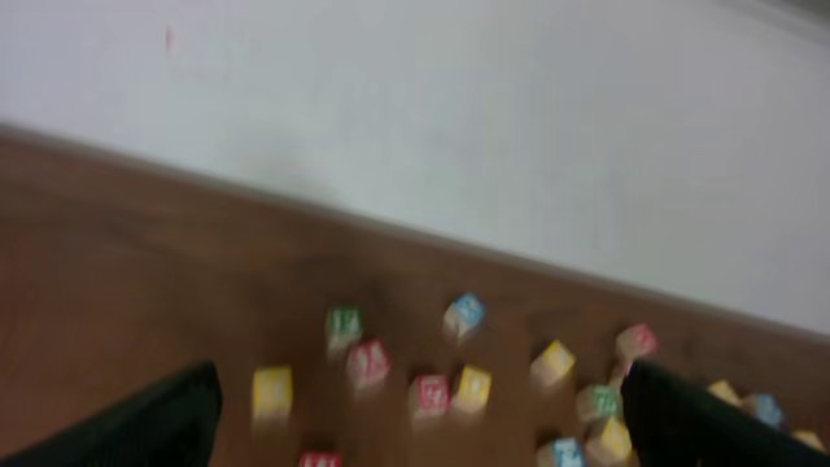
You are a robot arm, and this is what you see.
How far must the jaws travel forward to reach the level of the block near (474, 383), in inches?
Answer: 9.3in
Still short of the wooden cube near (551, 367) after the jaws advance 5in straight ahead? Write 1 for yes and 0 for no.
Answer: 1
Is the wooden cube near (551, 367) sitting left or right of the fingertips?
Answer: Right
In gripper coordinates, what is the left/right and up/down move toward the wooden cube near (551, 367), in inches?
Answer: Right 5.7in; down 10.1in
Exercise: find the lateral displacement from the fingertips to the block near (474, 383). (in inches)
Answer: Right 2.2in
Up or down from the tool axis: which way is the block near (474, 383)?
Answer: Down
